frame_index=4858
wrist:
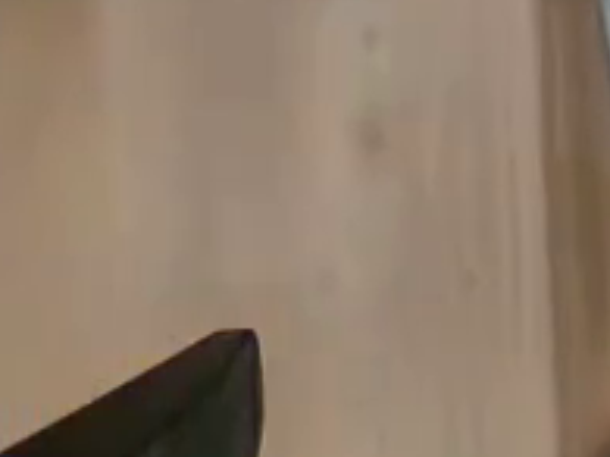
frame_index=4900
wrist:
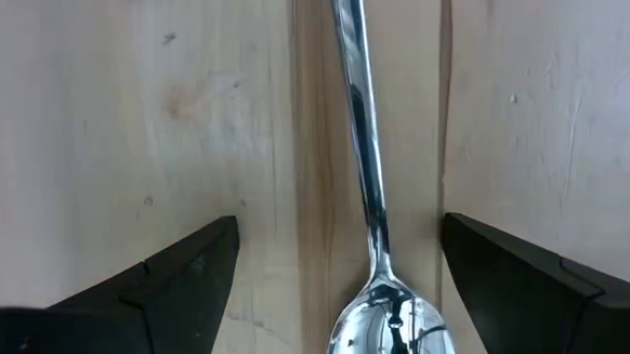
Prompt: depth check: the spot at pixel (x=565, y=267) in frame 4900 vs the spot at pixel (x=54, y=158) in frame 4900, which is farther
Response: spot at pixel (x=54, y=158) in frame 4900

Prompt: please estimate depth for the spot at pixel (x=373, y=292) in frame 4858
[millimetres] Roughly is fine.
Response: 208

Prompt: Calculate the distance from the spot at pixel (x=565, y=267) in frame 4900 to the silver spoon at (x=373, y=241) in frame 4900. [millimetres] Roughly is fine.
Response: 46

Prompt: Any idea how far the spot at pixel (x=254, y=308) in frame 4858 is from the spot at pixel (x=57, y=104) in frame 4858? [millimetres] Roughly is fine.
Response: 57

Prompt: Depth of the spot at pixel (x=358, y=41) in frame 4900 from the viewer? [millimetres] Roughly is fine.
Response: 97

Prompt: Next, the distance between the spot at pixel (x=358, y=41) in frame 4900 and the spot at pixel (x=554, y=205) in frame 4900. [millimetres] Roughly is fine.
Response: 76

